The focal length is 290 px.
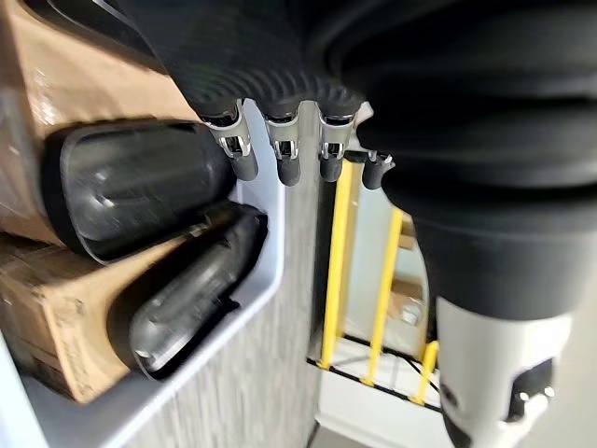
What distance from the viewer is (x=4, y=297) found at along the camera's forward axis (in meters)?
0.25

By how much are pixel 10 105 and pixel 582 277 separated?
34.9 centimetres

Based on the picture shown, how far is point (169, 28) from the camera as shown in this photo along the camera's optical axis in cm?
6.6

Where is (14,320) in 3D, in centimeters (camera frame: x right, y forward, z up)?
(-25.5, 25.5, -7.0)

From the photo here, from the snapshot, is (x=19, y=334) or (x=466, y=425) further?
(x=19, y=334)

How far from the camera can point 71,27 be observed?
0.23 m

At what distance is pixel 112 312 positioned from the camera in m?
0.28

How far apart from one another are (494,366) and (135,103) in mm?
349

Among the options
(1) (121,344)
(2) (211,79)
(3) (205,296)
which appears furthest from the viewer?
(3) (205,296)

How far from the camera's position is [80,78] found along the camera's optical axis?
9.65 inches

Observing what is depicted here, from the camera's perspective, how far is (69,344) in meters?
0.26

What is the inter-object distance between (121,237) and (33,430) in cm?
16.4

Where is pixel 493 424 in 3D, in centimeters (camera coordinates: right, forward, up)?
(4.5, 6.9, -4.3)

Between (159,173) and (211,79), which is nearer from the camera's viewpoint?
(211,79)

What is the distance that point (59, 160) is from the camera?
0.737ft

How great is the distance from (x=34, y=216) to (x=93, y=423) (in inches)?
7.81

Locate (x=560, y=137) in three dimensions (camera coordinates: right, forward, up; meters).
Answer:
(0.038, 0.043, 0.015)

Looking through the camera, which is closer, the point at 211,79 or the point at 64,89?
the point at 211,79

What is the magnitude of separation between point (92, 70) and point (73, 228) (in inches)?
5.41

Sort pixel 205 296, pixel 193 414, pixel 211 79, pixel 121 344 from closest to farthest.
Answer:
1. pixel 211 79
2. pixel 121 344
3. pixel 205 296
4. pixel 193 414

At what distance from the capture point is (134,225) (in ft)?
0.99

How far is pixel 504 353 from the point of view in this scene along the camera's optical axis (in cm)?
6.1
